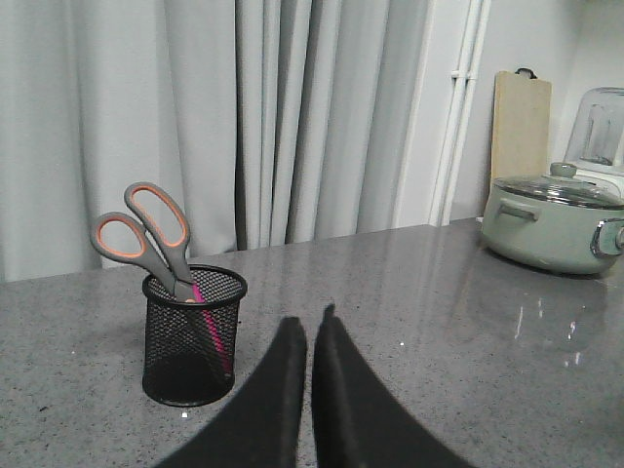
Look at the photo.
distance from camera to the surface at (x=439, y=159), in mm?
1098 mm.
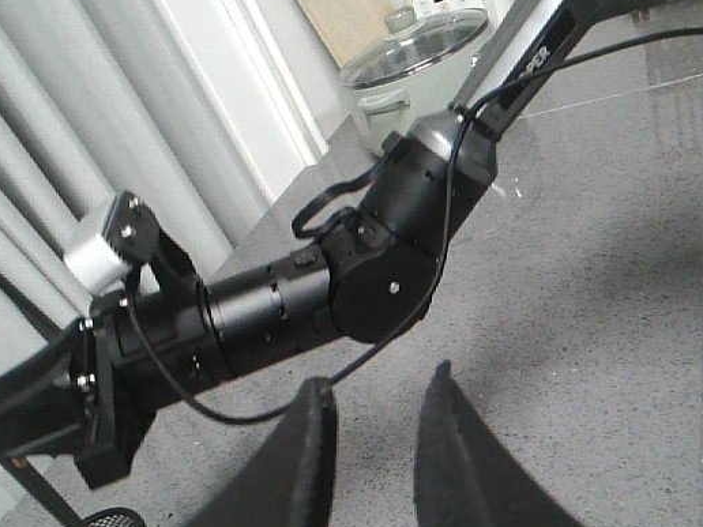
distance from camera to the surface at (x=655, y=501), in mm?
410 mm.
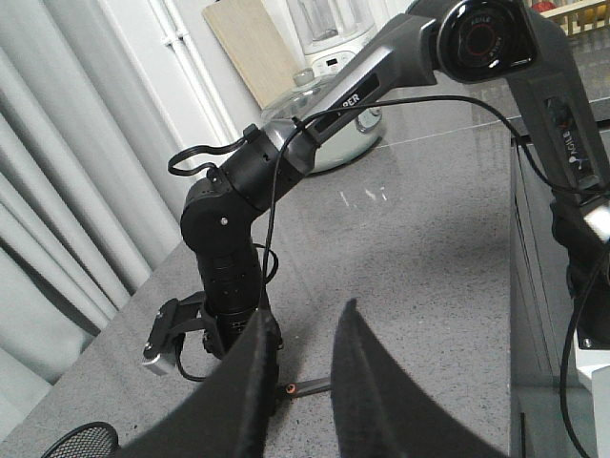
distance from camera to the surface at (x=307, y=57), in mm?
1297 mm.
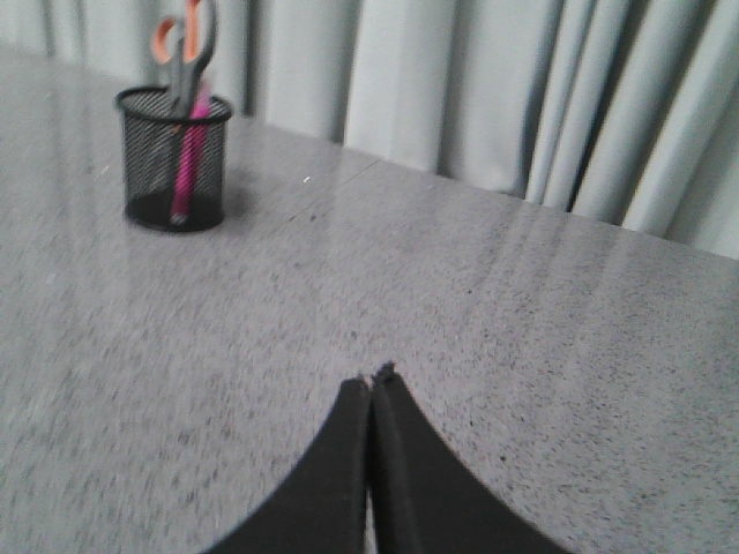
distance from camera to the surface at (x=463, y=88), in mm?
687 mm.
